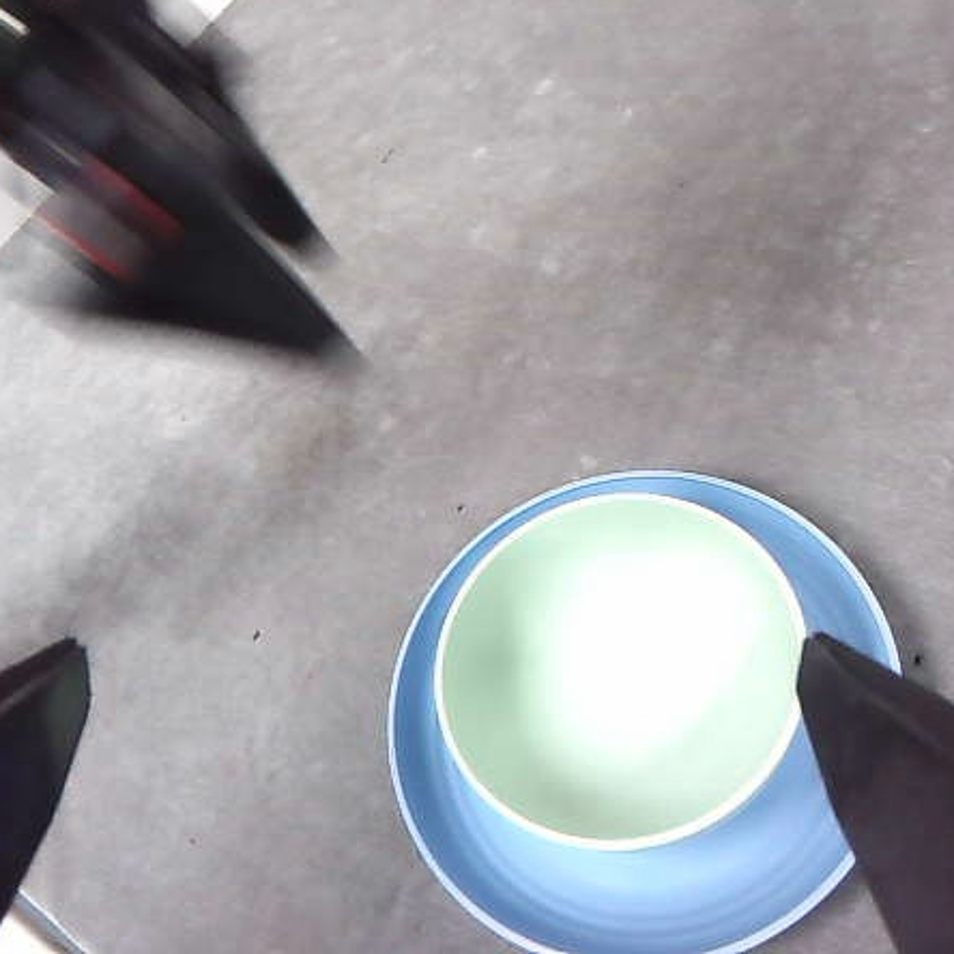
[request] How far sideways must you move the gripper to be aligned with the green bowl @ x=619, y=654? Tell me briefly.
[reply] Should be 75 mm right.
[request] How much approach distance remains between the fingertips and the blue plate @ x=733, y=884? Tell me briefly.
[reply] Around 159 mm to go.
[request] How much should the hand move in the plane normal to the approach direction to point right at the blue plate? Tell me briefly.
[reply] Move the gripper 102 mm right and 200 mm down.
[request] What forward advance puts the fingertips level with the green bowl? Tell me briefly.
[reply] It's 248 mm.
